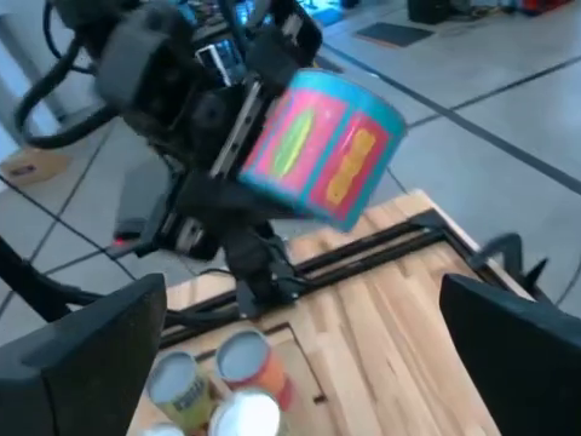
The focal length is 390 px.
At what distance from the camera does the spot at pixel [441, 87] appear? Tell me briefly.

Somewhere near 3.20 meters.

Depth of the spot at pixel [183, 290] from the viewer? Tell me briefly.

The camera is 0.92 meters from the spot at pixel [183, 290].

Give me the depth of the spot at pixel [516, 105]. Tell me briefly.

It's about 2.68 meters away.

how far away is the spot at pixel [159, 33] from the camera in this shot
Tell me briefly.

Approximately 0.22 meters.

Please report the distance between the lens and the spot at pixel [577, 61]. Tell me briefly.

It's roughly 2.86 meters from the lens.

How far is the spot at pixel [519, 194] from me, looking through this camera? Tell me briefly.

That's 2.01 meters.

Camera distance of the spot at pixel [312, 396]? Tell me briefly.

Around 0.61 meters.

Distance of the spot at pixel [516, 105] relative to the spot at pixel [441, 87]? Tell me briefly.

Looks like 0.67 meters.

